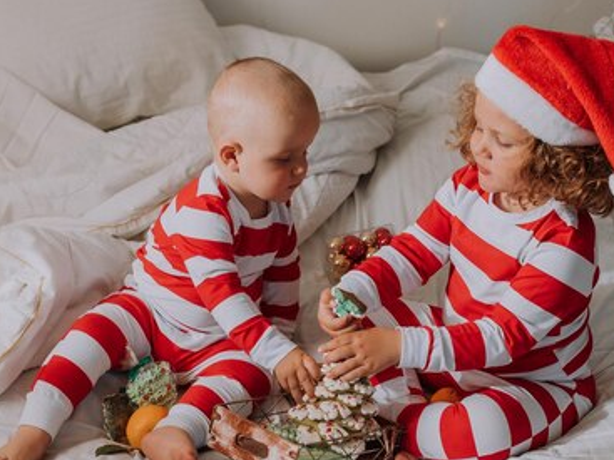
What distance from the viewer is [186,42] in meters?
2.11

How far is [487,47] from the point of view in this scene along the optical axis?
2.45 meters

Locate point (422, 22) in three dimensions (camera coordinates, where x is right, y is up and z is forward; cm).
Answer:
(29, 51, 240)

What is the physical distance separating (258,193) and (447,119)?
77 cm

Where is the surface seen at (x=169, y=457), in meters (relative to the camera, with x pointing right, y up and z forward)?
(-0.18, -0.29, 1.24)

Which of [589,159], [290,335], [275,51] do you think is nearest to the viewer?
[589,159]

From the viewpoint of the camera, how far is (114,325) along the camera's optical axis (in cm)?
144

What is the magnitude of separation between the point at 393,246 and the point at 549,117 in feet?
1.15

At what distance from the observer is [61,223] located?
1.69 metres

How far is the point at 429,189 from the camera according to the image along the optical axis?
1.86 metres

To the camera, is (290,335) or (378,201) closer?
(290,335)

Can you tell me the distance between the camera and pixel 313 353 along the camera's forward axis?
1.53 meters

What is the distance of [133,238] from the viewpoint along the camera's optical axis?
1722mm

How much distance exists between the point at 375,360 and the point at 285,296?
0.30 metres

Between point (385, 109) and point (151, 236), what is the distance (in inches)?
26.4

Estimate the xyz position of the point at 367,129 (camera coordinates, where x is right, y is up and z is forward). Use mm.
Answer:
(120, 199, 1913)

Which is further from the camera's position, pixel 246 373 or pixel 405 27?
pixel 405 27

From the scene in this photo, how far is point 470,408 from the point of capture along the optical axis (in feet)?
4.27

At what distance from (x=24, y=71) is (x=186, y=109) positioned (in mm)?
342

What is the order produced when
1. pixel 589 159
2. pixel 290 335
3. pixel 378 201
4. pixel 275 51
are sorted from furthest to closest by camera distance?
pixel 275 51 → pixel 378 201 → pixel 290 335 → pixel 589 159

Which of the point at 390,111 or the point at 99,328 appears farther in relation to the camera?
the point at 390,111

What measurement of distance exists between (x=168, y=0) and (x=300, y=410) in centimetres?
117

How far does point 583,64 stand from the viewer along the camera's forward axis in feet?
4.01
